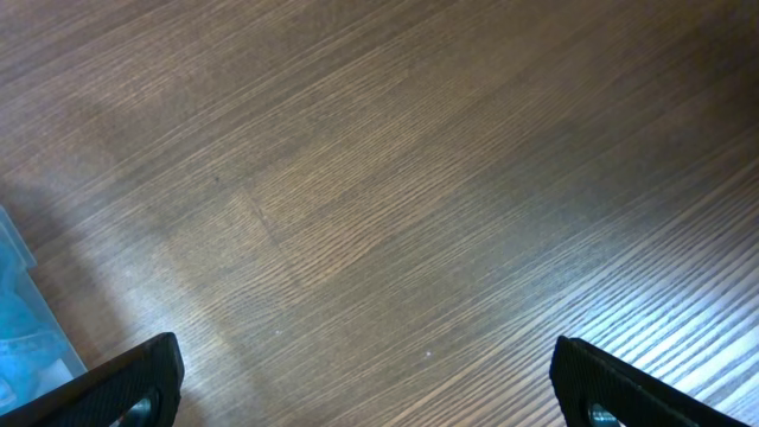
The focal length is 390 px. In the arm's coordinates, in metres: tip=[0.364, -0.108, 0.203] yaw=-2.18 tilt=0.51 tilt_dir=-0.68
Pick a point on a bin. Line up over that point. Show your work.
Bin: pixel (18, 320)
Going straight down, the gripper lands at: (365, 278)
Gap right in the image ≈ -0.243 m
Gap up in the image ≈ -0.028 m
Image right, in the arm's axes = (cos(yaw), sin(yaw)) = (cos(-2.18), sin(-2.18)) = (-0.572, -0.820)
Image up, in the arm's axes = (-sin(yaw), cos(yaw)) = (0.820, -0.572)
Move = gap right · image right + gap up · image up = -0.243 · (-0.572, -0.820) + (-0.028) · (0.820, -0.572) = (0.116, 0.215) m
Target = tip + move = (0.364, -0.108) + (0.116, 0.215) = (0.480, 0.107) m
Length of the move = √(0.116² + 0.215²) = 0.244 m
Lined up before the move (within 0.02 m)? 0.244 ≥ 0.02, so no
